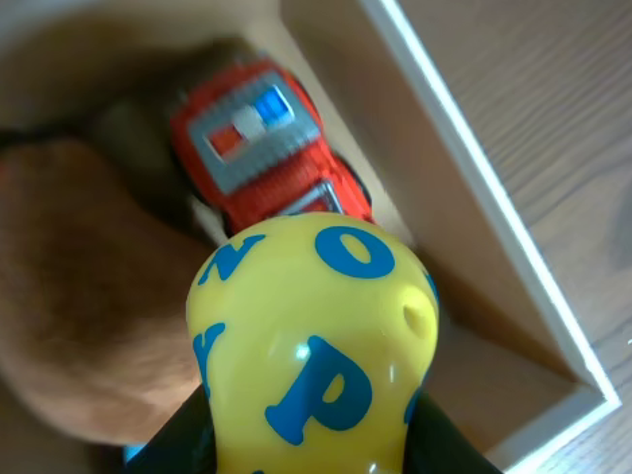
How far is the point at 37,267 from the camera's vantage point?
0.444 ft

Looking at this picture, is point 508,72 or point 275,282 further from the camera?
point 508,72

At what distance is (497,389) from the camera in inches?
6.61

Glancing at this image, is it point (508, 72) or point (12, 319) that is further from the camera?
point (508, 72)

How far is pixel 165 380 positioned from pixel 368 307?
0.351 ft

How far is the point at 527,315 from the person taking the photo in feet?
0.480

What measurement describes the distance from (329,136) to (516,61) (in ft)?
0.362

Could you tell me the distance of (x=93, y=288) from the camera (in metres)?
0.142

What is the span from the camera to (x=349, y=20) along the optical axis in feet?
0.449

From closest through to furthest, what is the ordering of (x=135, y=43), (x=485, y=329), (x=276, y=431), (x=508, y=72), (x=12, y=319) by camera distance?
(x=276, y=431)
(x=12, y=319)
(x=135, y=43)
(x=485, y=329)
(x=508, y=72)

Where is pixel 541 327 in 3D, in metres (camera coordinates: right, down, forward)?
(0.073, 0.030, 0.144)

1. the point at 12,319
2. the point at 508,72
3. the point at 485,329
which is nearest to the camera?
the point at 12,319

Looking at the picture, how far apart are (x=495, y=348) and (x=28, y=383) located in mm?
182

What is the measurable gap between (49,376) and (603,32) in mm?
303

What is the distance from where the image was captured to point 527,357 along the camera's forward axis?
0.559 ft

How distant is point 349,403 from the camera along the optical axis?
0.213ft

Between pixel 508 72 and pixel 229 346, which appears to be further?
pixel 508 72

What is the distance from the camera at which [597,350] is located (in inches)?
9.77

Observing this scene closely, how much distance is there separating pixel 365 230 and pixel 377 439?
0.120 feet

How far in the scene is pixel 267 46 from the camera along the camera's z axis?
0.209m

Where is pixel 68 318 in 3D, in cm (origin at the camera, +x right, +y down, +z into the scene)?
(-8.1, 2.7, 13.9)

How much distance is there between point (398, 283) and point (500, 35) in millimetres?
211

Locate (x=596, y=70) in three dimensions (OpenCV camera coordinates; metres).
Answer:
(0.151, -0.090, 0.238)
